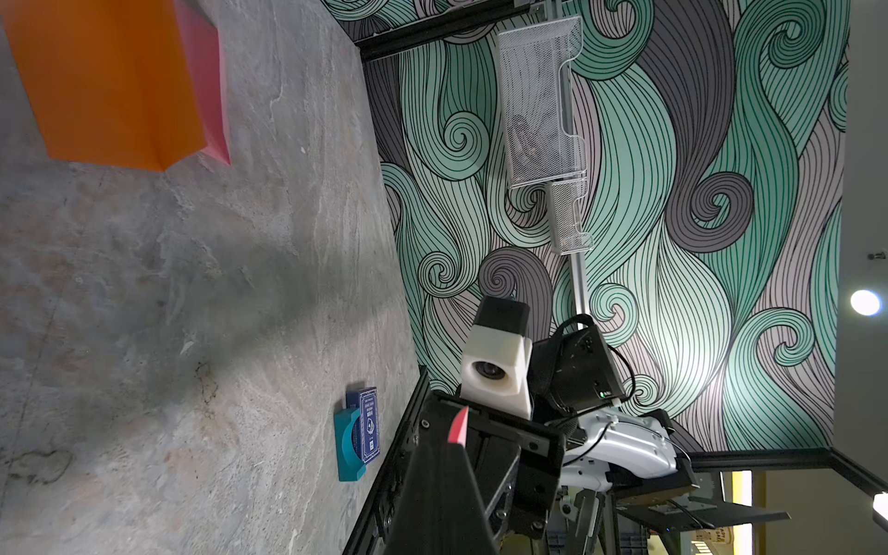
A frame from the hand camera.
Q1. In the wrist-mounted camera's picture, how far above or below the tool's aim does the pink paper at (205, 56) appear? Roughly is fine.
A1. 13 centimeters up.

Q2. What's the range from the camera to the pink paper? Roughly is fine.
A2. 27 centimeters.

Q3. How far should you strafe to line up with the pink paper? Roughly is fine.
A3. 20 centimeters left.

